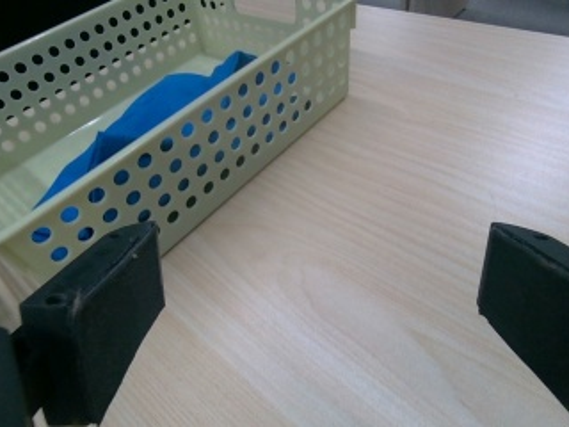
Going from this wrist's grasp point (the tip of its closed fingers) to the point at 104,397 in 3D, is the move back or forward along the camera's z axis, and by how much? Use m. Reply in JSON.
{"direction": "back", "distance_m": 0.044}

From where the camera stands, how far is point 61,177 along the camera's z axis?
28.6 centimetres

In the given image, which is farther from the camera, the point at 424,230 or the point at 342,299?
the point at 424,230

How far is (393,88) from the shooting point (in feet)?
1.11

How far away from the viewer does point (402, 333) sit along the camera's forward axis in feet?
0.63

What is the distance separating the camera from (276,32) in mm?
354

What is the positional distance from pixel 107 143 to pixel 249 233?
0.10 metres

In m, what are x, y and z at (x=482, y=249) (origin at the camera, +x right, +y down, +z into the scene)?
(0.112, 0.021, 0.217)

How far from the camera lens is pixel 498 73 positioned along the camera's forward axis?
0.33 meters

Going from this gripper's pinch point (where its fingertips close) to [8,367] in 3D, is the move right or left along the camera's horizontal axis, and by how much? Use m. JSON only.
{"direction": "left", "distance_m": 0.047}

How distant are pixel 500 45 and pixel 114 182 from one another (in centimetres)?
36.3

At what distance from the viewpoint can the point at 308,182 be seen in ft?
0.90

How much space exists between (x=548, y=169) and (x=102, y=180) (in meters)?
0.27

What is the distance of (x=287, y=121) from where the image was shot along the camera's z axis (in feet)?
0.93

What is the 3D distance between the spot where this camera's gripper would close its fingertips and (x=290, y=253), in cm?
12.4

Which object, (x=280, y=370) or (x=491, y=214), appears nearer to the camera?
(x=280, y=370)

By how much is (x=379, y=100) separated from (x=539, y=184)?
0.14 m

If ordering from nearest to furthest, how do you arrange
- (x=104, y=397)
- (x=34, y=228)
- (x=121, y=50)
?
1. (x=104, y=397)
2. (x=34, y=228)
3. (x=121, y=50)

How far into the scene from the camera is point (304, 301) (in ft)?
0.69

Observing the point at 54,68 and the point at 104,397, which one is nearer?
the point at 104,397

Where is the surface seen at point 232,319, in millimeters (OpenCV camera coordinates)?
(-29, 58, 211)

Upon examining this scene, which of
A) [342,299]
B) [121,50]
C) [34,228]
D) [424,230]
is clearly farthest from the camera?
[121,50]

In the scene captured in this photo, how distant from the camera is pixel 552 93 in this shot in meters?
0.30

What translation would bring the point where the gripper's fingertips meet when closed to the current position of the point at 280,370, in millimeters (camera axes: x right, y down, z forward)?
(-11, 71, 77)

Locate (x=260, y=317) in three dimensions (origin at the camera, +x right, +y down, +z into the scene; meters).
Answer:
(-0.013, 0.056, 0.210)

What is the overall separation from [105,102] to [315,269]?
27.7 centimetres

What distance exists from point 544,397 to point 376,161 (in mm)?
169
